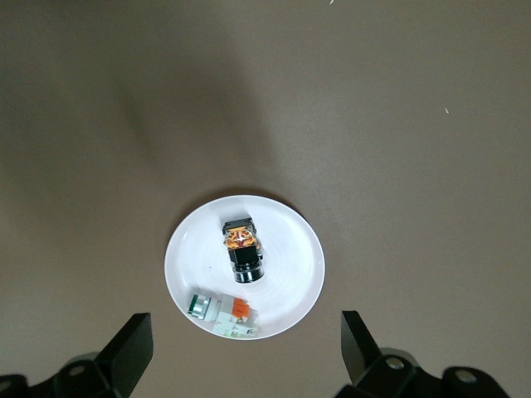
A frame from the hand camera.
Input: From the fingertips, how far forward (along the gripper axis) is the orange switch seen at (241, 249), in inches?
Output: 7.2 in
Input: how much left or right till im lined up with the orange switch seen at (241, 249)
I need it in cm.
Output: 1.5 cm left
